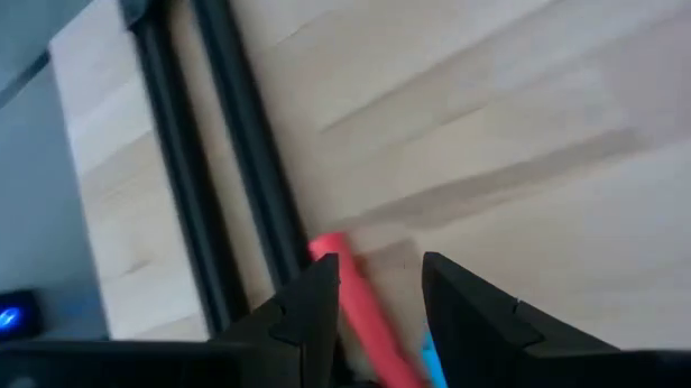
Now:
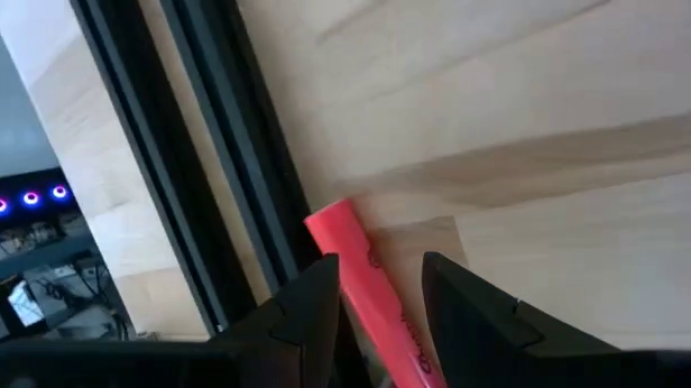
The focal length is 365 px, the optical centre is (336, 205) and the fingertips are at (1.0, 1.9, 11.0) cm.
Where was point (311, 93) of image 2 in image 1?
[314, 163]
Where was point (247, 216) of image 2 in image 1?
[268, 254]
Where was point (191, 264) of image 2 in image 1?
[212, 303]
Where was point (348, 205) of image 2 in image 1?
[340, 236]
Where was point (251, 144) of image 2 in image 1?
[273, 196]
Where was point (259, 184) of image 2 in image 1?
[279, 225]
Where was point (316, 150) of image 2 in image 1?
[317, 202]
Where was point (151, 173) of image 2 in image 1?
[190, 227]
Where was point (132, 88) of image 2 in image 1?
[187, 167]
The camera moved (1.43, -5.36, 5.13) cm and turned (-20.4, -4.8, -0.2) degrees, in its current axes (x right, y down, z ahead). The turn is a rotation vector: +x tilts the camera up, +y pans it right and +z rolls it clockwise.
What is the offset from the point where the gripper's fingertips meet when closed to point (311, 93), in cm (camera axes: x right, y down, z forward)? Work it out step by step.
Same point in image 1: (314, 163)
Lens distortion: small
Without the rotation = (314, 163) rotated by (20.4, 4.8, 0.2) degrees = (345, 19)
Disparity in y = 19 - 93 = -74 px
Pixels from centre = 19 - 205 = -186 px
Depth = (focal length * move down - pixels from centre * move ahead) / disparity = (365 * (-5.36) - (-186) * 5.13) / (-74) = (-1956.4 - (-954.18)) / (-74) = -1002.22 / (-74) = 13.5 cm
Right of the camera = (x - centre x) * depth / focal length = (311 - 336) * 13.5 / 365 = -0.9 cm
Down from the camera = (y - centre y) * depth / focal length = (93 - 205) * 13.5 / 365 = -4.1 cm
Offset = (right, down, depth) - fingertips = (-0.9, -4.1, 13.5) - (1.0, 1.9, 11.0) = (-1.9, -6.0, 2.5) cm
Would the fingertips close on that exact spot? no
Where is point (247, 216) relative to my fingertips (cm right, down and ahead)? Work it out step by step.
Same point in image 1: (268, 254)
Lens distortion: small
Without the rotation = (268, 254) rotated by (20.4, 4.8, 0.2) degrees = (299, 122)
Disparity in y = 122 - 216 = -94 px
Pixels from centre = 122 - 205 = -83 px
Depth = (focal length * move down - pixels from centre * move ahead) / disparity = (365 * (-5.36) - (-83) * 5.13) / (-94) = (-1956.4 - (-425.79)) / (-94) = -1530.61 / (-94) = 16.3 cm
Right of the camera = (x - centre x) * depth / focal length = (247 - 336) * 16.3 / 365 = -4.0 cm
Down from the camera = (y - centre y) * depth / focal length = (216 - 205) * 16.3 / 365 = 0.5 cm
Offset = (right, down, depth) - fingertips = (-4.0, 0.5, 16.3) - (1.0, 1.9, 11.0) = (-5.0, -1.4, 5.3) cm
Would the fingertips close on that exact spot? no
